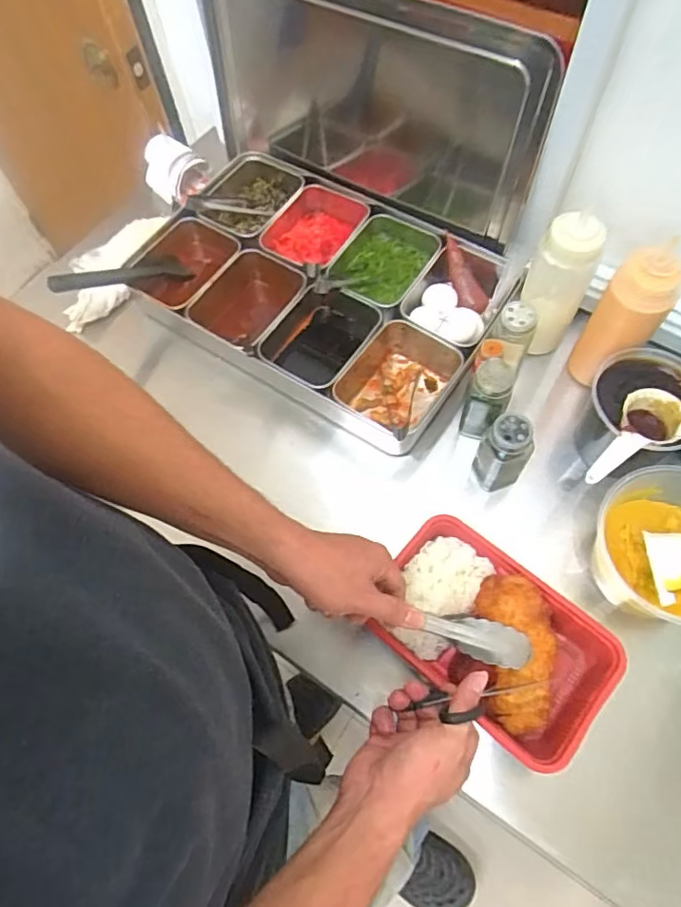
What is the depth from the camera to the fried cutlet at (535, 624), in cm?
52.5
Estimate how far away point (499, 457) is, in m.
0.573
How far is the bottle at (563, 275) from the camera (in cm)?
62.7
